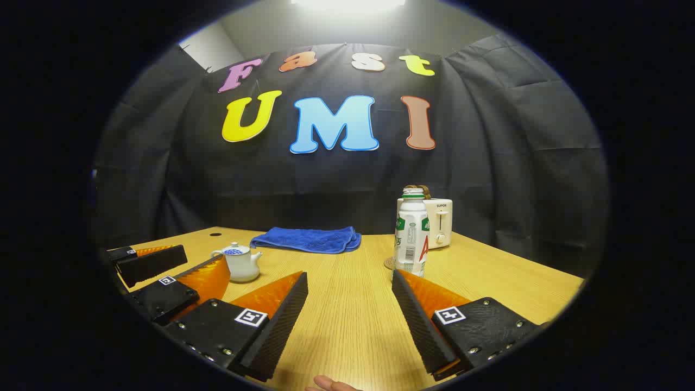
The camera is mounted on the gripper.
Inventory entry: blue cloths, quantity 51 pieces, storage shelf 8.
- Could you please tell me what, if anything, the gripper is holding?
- The gripper does not appear to be holding anything; its jaws are open and empty.
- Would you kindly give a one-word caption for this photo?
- Tabletop
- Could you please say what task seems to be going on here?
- The open gripper seems to be facing some objects on a table, perhaps before picking one up, though the exact task isn't clear.
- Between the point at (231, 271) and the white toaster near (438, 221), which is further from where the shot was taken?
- the white toaster near (438, 221)
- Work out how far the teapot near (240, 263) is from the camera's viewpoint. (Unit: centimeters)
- 25 centimeters
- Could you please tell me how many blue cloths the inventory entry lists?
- The inventory entry lists 51 pieces.
